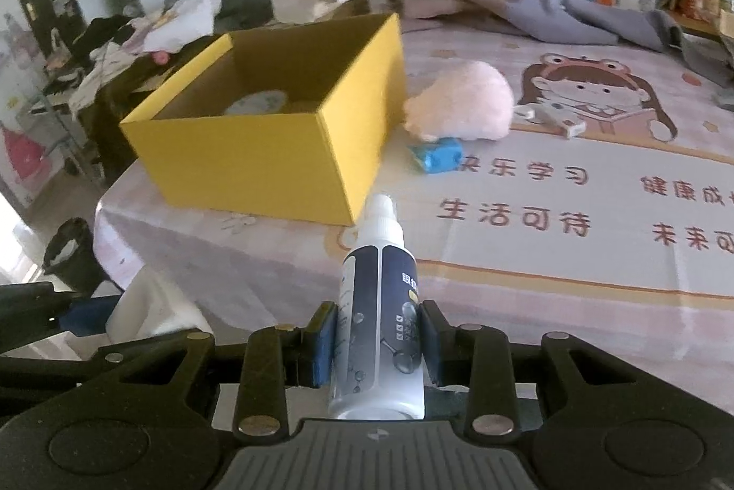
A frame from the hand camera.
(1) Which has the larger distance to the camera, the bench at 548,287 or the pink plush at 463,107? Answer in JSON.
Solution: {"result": "pink plush"}
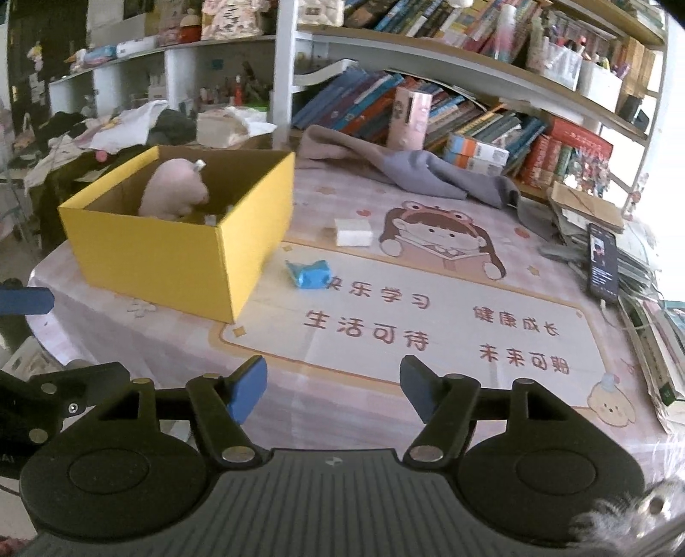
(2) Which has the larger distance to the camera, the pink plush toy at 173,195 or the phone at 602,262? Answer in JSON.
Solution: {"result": "phone"}
